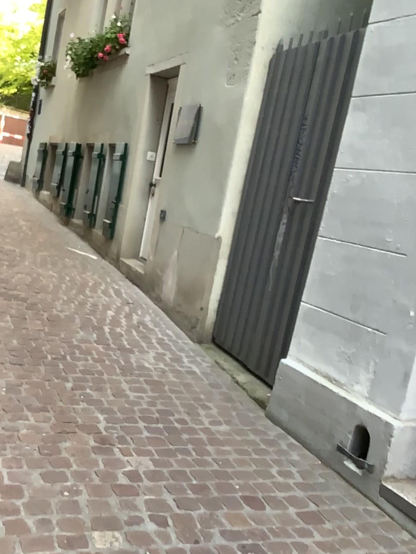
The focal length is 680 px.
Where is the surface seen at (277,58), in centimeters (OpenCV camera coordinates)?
(45, -142, 447)

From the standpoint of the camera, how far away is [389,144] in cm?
315

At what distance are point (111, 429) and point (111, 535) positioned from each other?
0.85 metres

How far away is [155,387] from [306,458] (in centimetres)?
95

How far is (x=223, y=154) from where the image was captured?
4810mm

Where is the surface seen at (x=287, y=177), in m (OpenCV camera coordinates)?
(0.48, -0.61, 4.17)

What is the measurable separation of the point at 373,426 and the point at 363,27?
2029 mm

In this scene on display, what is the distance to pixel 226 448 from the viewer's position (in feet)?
10.4

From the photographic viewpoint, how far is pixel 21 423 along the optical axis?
2.95 m

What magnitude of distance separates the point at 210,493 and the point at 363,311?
1107mm

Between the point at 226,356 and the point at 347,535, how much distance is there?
2087 mm

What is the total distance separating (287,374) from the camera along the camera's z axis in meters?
3.59

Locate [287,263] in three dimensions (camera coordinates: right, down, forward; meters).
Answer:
(0.46, -0.08, 4.00)

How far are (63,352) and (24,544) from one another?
6.35 feet

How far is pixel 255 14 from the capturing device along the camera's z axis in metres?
4.66

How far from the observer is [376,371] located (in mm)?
3067

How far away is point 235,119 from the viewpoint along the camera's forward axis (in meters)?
4.65

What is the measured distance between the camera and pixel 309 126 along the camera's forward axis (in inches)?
159
